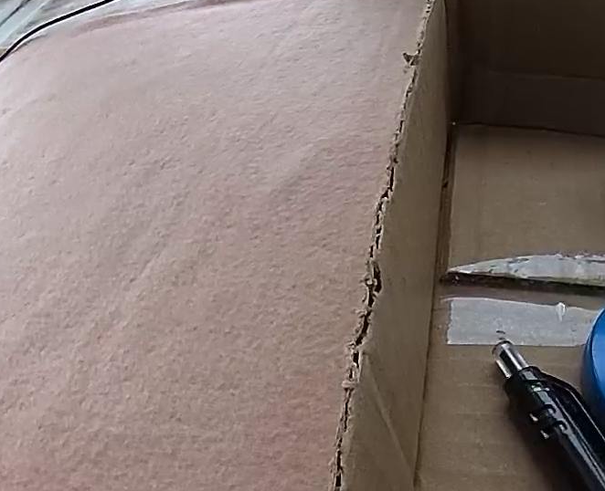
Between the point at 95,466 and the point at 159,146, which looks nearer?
the point at 95,466

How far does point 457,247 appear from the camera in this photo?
6.56 inches

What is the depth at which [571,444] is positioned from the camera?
0.365 feet

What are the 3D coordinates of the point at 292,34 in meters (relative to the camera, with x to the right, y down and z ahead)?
(-0.009, -0.117, 0.296)

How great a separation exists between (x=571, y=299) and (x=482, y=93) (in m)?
0.09

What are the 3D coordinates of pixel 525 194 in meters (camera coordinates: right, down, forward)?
(0.073, -0.019, 0.178)

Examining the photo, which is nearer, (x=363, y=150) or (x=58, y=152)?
(x=363, y=150)

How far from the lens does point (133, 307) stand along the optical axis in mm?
185

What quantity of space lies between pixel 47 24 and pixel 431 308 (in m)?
0.42

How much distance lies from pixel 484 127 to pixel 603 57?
5.4cm

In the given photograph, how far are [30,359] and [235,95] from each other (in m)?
0.15

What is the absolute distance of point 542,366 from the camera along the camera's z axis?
0.451 feet

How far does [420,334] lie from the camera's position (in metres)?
0.14

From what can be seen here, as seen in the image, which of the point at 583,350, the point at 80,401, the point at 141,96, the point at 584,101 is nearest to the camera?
the point at 583,350

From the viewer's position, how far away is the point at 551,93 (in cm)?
19.1

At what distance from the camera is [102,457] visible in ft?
0.49

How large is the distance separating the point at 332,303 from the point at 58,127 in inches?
8.00

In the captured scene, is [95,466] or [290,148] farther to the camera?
[290,148]

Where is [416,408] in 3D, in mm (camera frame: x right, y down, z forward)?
(27, 39, 128)

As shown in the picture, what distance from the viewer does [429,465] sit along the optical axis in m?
0.13

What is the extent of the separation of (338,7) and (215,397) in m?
0.25

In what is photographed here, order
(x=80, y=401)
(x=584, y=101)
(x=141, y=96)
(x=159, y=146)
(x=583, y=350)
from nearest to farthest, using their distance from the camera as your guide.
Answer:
(x=583, y=350) < (x=80, y=401) < (x=584, y=101) < (x=159, y=146) < (x=141, y=96)

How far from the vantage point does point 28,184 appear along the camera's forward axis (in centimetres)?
25.4
